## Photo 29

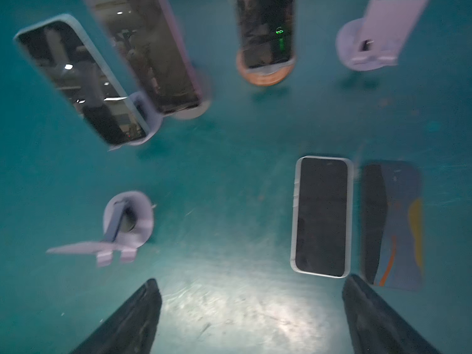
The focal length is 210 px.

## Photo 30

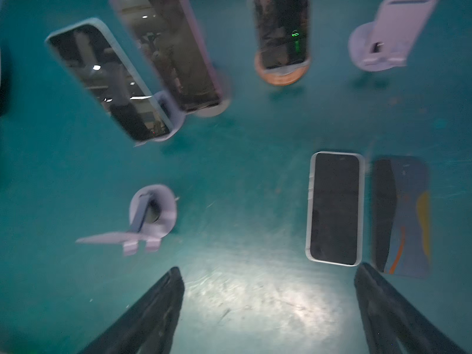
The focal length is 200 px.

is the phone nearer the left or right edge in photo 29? right
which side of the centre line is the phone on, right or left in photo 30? right
